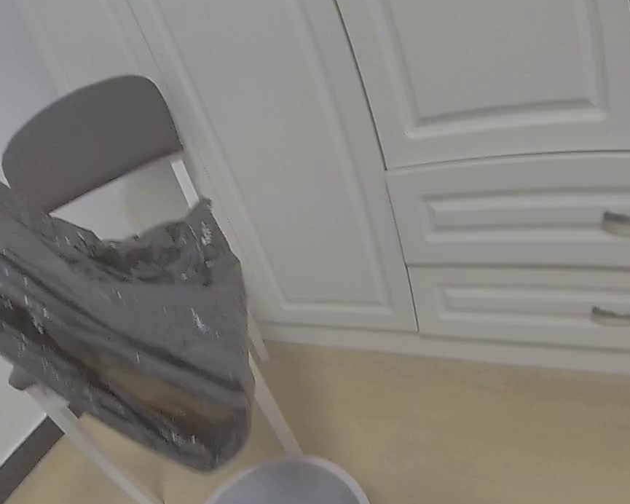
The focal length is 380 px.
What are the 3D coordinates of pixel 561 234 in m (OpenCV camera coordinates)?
(0.394, -0.042, 0.558)

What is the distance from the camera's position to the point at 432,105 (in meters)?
0.57

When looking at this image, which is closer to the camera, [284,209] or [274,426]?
[274,426]

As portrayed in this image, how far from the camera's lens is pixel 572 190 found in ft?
1.70

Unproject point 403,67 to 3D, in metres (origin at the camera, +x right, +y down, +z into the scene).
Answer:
(0.134, -0.282, 0.559)

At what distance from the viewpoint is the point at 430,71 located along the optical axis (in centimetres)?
54.4

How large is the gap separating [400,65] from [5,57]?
1100mm

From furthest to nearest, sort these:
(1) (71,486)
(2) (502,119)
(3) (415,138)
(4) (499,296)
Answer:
(1) (71,486) → (4) (499,296) → (3) (415,138) → (2) (502,119)

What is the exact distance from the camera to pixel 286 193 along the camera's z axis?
0.78 m

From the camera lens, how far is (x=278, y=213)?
813 mm

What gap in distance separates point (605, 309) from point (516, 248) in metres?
0.20

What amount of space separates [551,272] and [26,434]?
1.42 m

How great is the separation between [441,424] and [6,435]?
120.4 centimetres

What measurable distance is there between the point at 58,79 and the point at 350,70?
808mm

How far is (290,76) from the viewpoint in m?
0.64

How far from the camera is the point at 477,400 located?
0.69 metres

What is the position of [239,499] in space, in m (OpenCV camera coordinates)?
(-0.097, 0.323, 0.420)

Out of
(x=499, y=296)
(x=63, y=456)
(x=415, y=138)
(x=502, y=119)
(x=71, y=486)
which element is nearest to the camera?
(x=502, y=119)

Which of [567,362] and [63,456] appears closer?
[567,362]

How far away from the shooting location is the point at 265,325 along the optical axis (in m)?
1.05

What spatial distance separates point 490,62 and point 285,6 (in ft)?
1.06

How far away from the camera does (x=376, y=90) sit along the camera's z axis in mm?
595

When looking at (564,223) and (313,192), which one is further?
(313,192)
